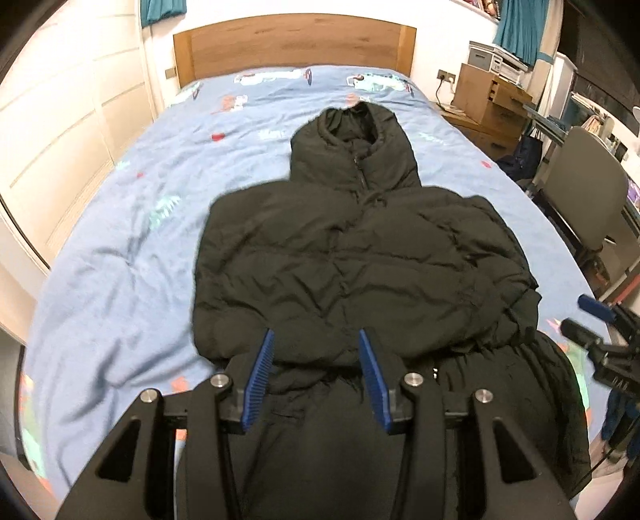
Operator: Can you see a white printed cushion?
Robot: no
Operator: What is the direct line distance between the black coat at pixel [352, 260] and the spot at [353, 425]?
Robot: I'd say 0.163 m.
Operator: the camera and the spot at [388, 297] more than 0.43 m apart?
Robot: no
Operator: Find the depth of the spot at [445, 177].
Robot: 0.531 m from the camera.
